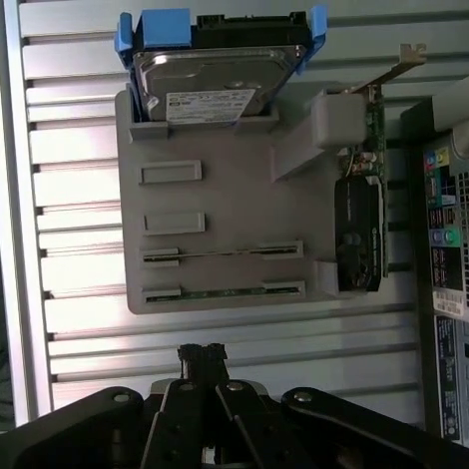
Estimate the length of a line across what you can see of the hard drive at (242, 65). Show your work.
Real size ≈ 10.9 cm
Edges: (127, 67), (305, 64)
Size in pixels = √((305 − 127)² + (67 − 64)²) = 178 px
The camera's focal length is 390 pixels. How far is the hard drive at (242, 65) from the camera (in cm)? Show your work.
Distance from the camera = focal length × real size ÷ size in pixels = 390 × 10.9 ÷ 178 = 23.9 cm
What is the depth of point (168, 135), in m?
0.36
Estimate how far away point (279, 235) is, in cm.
36.3
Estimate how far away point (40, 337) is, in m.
0.37
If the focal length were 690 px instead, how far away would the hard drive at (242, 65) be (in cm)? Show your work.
Distance from the camera = focal length × real size ÷ size in pixels = 690 × 10.9 ÷ 178 = 42.3 cm
